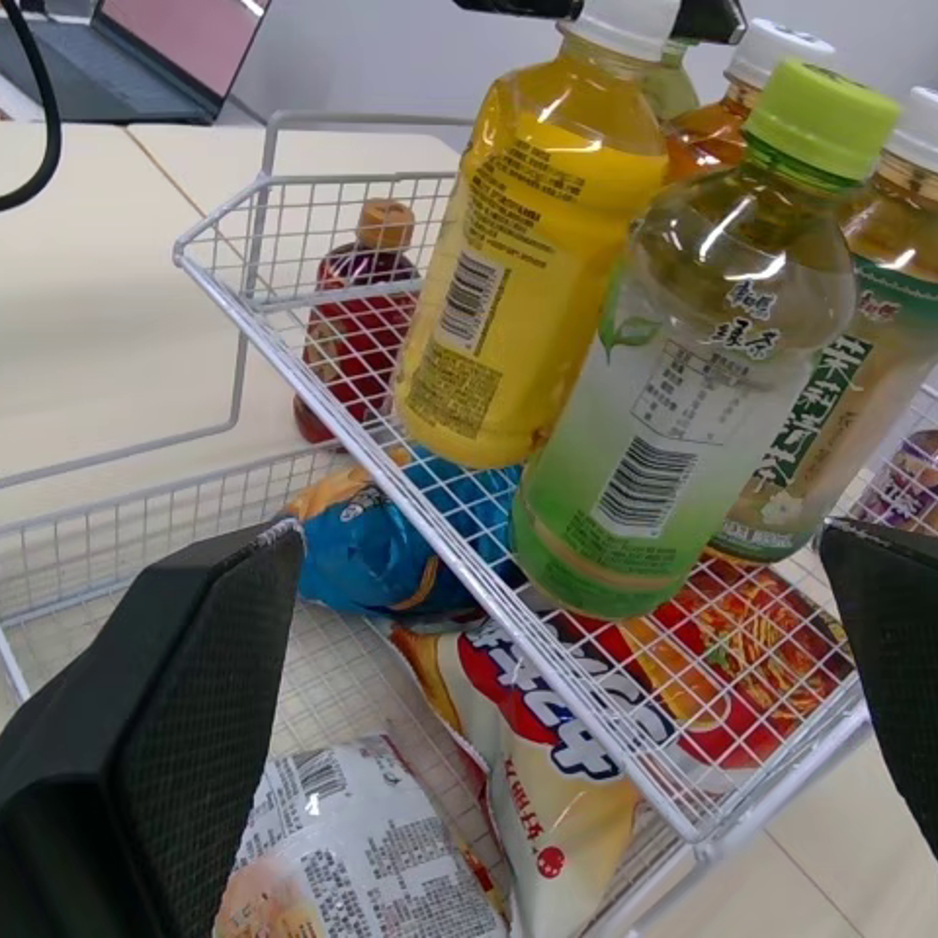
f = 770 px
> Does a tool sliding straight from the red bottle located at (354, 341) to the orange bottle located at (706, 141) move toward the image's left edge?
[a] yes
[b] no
[b] no
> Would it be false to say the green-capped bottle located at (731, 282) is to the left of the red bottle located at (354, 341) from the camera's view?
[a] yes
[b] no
[a] yes
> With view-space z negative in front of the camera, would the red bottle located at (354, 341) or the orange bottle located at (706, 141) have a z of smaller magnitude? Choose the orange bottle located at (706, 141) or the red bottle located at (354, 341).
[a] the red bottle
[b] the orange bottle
[b] the orange bottle
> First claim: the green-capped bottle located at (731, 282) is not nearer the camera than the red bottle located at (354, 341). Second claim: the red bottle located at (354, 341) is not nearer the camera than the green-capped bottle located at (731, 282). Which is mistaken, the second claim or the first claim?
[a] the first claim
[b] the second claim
[a] the first claim
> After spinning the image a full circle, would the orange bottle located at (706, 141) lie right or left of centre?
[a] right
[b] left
[a] right
